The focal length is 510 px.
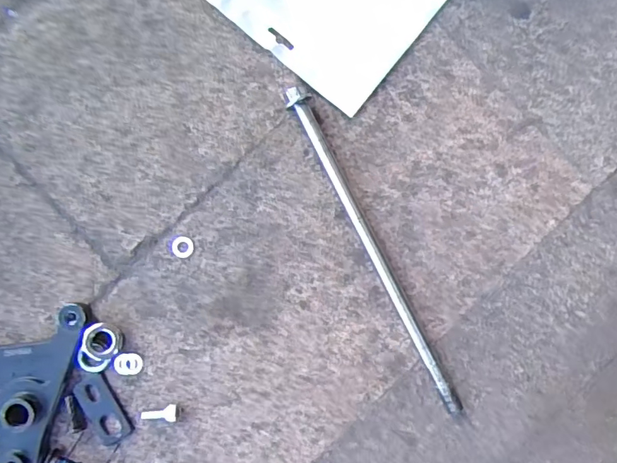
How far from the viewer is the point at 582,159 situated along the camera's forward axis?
1.273 ft

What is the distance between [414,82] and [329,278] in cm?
16.2

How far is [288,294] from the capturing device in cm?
38.9

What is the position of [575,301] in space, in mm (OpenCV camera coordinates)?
(204, 53, 389)

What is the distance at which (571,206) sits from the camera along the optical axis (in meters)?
0.389

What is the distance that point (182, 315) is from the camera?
1.278ft

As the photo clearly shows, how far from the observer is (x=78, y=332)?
37.0 cm

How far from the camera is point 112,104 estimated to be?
1.256ft

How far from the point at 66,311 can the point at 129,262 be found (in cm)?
5.6

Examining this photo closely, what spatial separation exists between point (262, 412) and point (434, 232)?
190 millimetres

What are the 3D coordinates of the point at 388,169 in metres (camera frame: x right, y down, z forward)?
(0.061, -0.047, 0.387)

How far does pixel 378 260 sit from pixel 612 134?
0.203 metres

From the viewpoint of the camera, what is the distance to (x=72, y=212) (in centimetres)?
38.6

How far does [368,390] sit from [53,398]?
23.9cm

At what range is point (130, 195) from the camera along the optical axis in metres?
0.383

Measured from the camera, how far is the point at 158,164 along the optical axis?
1.268 feet

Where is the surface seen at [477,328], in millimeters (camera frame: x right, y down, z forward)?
(129, 74, 389)

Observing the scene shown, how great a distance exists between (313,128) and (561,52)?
19.9cm
